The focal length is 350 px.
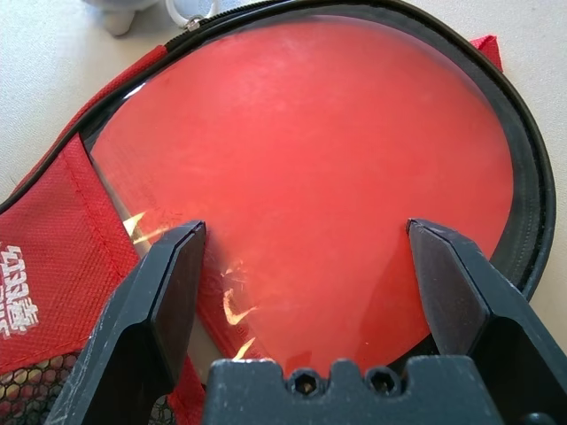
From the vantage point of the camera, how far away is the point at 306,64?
0.472ft

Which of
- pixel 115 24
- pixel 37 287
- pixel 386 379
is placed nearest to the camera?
pixel 386 379

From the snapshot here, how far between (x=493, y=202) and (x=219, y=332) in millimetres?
105

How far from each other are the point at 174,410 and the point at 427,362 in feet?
0.24

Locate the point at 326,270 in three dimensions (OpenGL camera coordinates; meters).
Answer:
(0.016, -0.020, -0.118)

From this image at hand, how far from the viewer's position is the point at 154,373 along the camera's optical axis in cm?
7.9

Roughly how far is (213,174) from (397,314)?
0.08 meters

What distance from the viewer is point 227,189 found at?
0.416ft

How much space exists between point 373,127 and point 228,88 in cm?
6.0

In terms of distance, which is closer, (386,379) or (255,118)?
(386,379)

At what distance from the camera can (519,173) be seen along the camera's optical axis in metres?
0.13

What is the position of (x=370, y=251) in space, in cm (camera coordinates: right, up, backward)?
(3.1, -1.3, -12.0)

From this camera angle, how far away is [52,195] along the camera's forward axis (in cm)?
12.1

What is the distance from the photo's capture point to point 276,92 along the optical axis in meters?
0.14

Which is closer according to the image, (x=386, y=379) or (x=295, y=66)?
(x=386, y=379)

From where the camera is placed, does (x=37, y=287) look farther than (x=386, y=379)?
Yes

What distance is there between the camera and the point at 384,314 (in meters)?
0.11

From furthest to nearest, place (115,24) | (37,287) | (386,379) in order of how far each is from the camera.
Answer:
1. (115,24)
2. (37,287)
3. (386,379)

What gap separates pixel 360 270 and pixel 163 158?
0.272 ft

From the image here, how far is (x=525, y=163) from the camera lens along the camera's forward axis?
129 mm

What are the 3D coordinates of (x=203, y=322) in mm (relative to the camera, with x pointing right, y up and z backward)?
(-25, -36, -114)

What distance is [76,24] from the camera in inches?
6.67

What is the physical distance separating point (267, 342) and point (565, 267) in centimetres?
10.2
